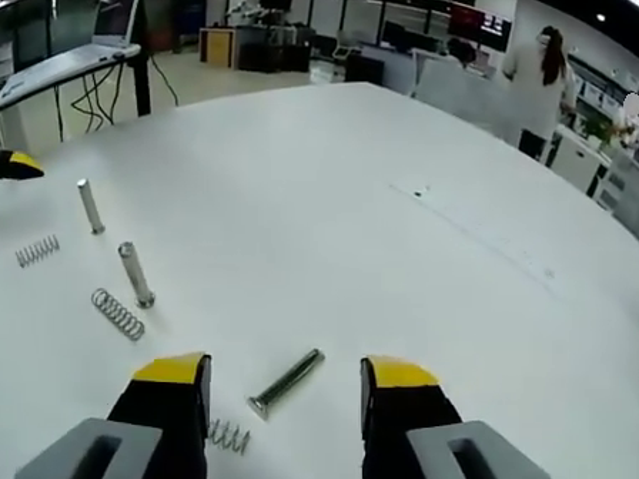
estimated depth of the spring at (x=227, y=436): 14.7cm
Euclidean pixel (x=505, y=273)–the spring at (x=227, y=436): 32.5cm
distance between pixel (x=184, y=278) and pixel (x=59, y=67): 45.3cm
farther from viewpoint pixel (x=184, y=278) vs pixel (x=275, y=464): pixel (x=184, y=278)
farther one between pixel (x=440, y=315) and pixel (x=374, y=201): pixel (x=374, y=201)
estimated depth of pixel (x=237, y=137): 45.2cm
